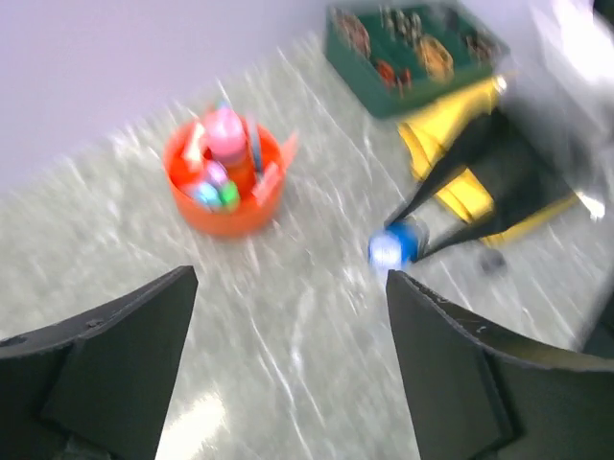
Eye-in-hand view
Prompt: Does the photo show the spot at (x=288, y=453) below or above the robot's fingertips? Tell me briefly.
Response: The spot at (x=288, y=453) appears below the robot's fingertips in the photo.

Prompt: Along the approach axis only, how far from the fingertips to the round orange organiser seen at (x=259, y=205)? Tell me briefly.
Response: 24.1 cm ahead.

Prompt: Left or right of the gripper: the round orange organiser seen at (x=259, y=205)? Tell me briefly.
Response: Left.

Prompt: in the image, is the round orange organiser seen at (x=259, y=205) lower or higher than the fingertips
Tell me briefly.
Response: In the image, the round orange organiser seen at (x=259, y=205) appears higher than the fingertips.

